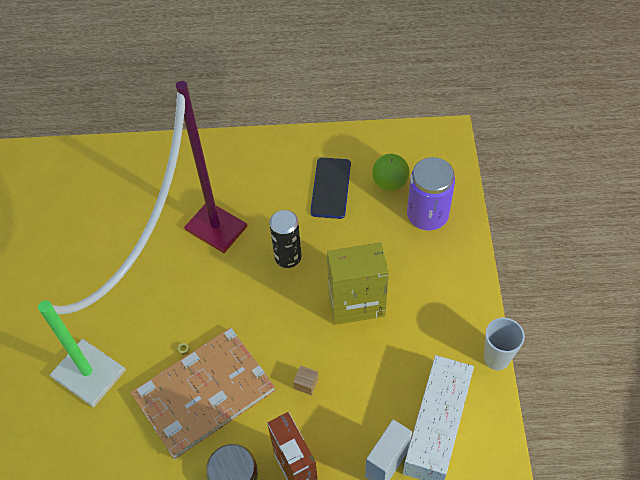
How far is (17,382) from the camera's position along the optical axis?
157.2cm

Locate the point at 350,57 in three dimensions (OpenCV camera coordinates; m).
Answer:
(0.107, -0.638, 3.013)

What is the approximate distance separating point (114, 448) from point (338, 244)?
0.569 meters

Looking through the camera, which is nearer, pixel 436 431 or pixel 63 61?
pixel 436 431

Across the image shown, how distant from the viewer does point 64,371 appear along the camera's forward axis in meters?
1.565

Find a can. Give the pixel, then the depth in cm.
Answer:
[285, 238], 158.4 cm

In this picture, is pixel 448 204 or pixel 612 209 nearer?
pixel 448 204

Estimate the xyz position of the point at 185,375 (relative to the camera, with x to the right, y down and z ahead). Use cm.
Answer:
(-24.2, 24.4, 154.9)

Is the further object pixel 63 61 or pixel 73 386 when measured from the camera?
pixel 63 61

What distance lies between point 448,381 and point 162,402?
503 millimetres

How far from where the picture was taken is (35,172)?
1823 millimetres

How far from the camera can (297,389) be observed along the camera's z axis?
5.065 feet

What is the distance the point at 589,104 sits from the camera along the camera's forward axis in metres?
2.871

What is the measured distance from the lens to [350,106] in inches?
114.02

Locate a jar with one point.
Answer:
(430, 193)

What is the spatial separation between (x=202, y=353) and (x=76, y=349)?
0.225 metres

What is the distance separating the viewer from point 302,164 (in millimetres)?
1814

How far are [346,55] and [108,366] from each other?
1.762 metres

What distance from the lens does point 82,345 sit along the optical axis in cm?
159.1
